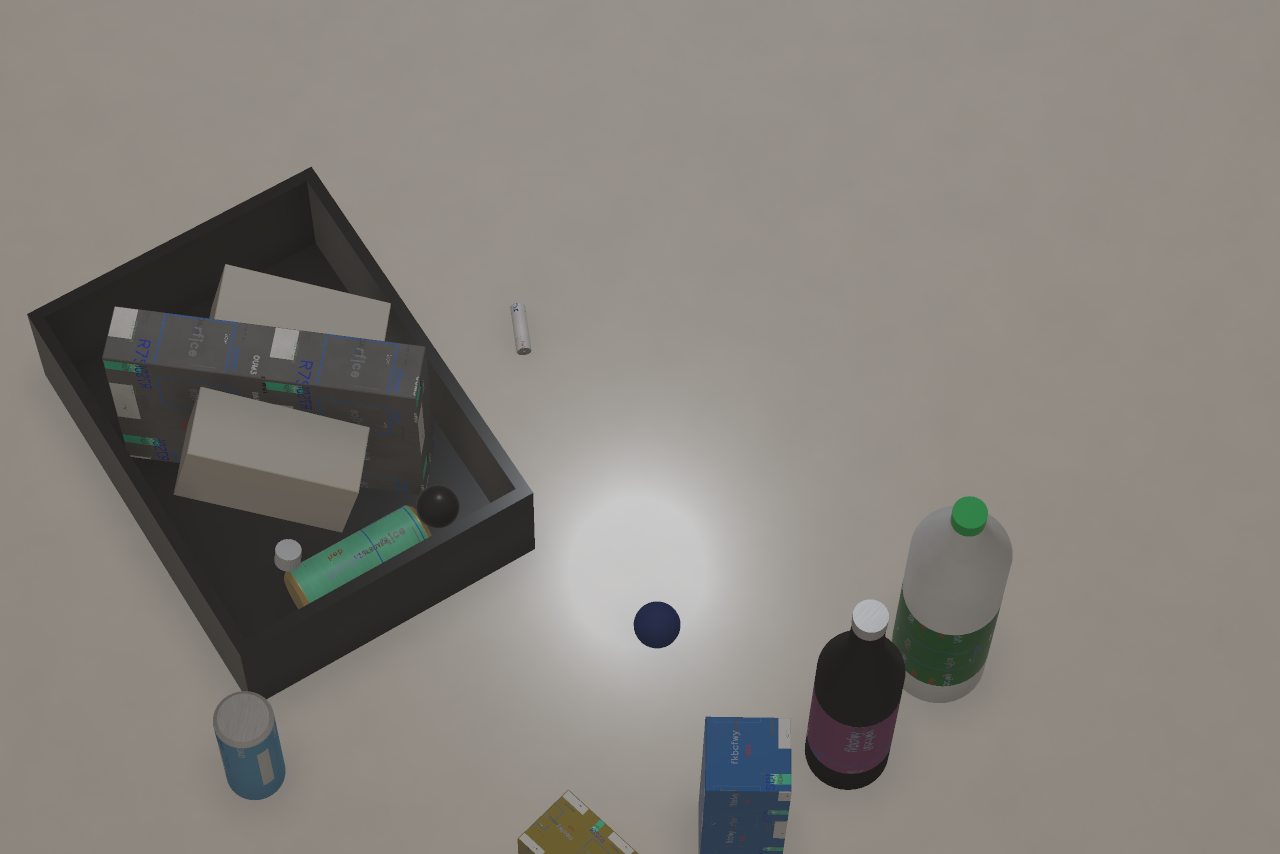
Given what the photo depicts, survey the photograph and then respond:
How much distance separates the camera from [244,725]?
3008mm

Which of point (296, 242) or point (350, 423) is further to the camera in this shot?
point (296, 242)

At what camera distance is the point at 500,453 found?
123.80 inches

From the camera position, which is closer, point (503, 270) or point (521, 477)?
point (521, 477)

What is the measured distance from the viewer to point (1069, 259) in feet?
11.09

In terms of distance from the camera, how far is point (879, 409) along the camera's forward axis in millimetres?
3305

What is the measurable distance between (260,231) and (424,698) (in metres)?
0.48

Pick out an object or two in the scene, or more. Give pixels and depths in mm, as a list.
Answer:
- bottle (951, 600): 2968 mm
- ball (437, 506): 3162 mm

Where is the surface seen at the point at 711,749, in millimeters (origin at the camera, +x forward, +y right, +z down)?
(2927, 60, 270)

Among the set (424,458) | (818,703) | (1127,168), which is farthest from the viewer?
(1127,168)

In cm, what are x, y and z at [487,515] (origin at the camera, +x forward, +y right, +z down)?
(311.6, -13.6, 7.9)

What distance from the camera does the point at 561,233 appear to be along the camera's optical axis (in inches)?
133.34

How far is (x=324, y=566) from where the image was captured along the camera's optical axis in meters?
3.16

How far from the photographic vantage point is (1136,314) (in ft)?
11.01

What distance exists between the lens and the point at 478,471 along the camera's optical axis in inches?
127.20

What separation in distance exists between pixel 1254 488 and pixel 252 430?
0.94 metres

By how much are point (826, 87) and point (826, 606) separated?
0.56 m

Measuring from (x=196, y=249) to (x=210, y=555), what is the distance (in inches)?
11.29
